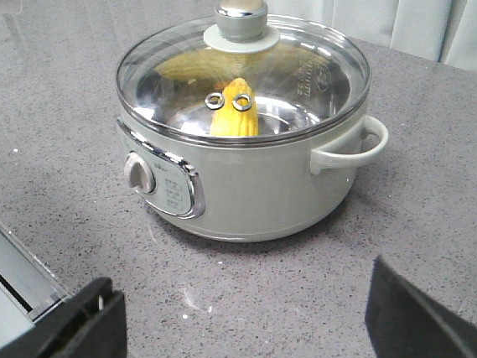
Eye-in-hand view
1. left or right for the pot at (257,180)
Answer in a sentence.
From the hand's current position, the pot at (257,180) is to the right.
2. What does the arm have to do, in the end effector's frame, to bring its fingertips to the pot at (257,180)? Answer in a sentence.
In the end effector's own frame, reaching the pot at (257,180) takes a move of 1.3 cm to the right, 3.8 cm down and 21.8 cm forward.
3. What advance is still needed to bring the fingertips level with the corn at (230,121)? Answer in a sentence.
The approach-axis offset between the TCP and the corn at (230,121) is 26.5 cm.
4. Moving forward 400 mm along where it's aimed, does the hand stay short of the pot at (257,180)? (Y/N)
N
